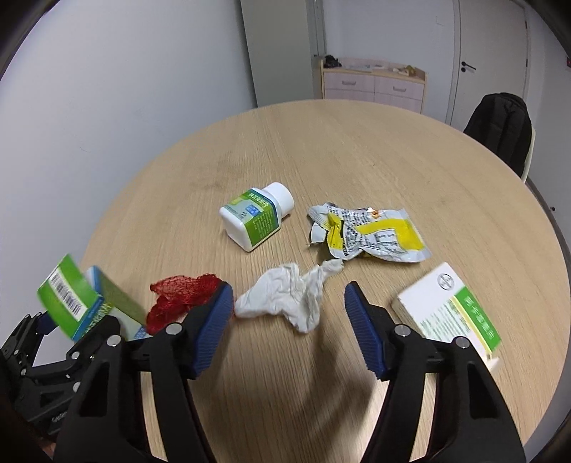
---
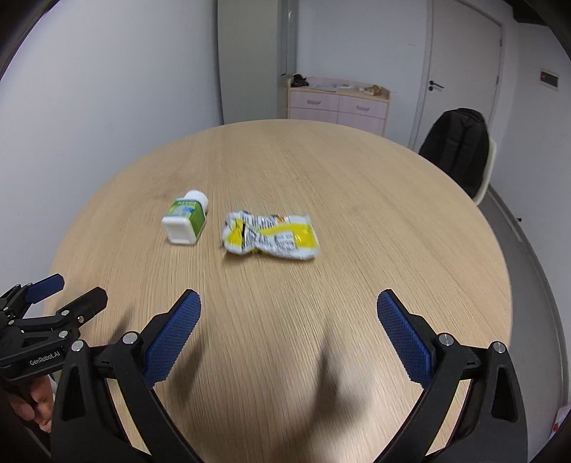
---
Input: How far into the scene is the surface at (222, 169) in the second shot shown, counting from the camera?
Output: I'd estimate 38.5 cm.
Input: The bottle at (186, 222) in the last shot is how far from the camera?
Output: Roughly 22.5 cm from the viewpoint.
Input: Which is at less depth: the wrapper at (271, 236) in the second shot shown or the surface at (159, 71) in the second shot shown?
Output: The wrapper at (271, 236) in the second shot shown.
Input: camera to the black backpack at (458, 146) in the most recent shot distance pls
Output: The camera is 69.1 cm from the black backpack at (458, 146) in the most recent shot.
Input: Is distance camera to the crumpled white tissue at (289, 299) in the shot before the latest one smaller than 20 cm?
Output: yep
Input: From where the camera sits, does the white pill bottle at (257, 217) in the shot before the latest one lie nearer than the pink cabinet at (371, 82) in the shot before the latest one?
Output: yep
